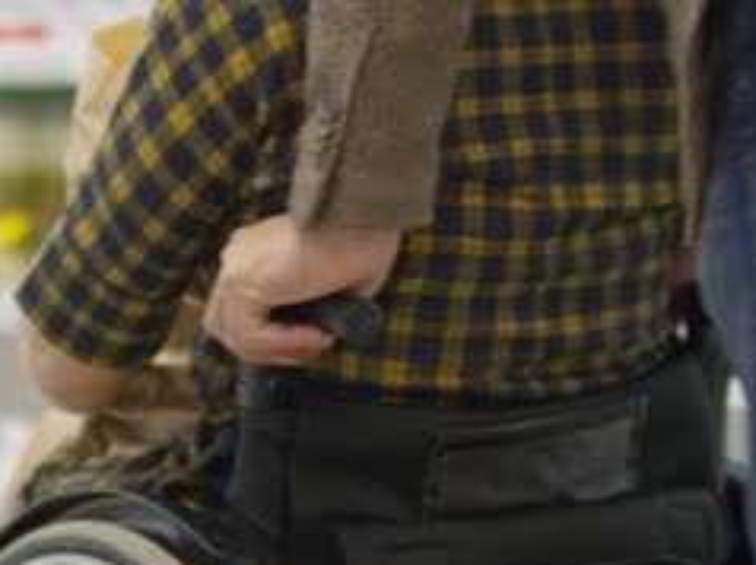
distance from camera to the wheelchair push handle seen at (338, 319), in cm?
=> 161.8 centimetres.
